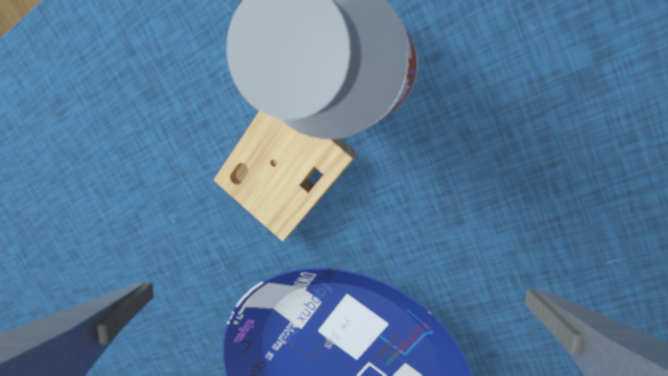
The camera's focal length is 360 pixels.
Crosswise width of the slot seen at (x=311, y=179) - 0.7 centimetres
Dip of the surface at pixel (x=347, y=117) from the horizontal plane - 61 deg
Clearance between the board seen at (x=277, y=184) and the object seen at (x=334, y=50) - 1.1 centimetres
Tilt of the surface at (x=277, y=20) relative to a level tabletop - 0 deg
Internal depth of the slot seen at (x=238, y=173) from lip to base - 0.7 centimetres
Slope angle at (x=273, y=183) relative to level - 0 deg
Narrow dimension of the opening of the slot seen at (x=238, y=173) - 0.8 centimetres
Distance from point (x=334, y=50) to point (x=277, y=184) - 11.8 centimetres
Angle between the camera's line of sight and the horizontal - 68 deg
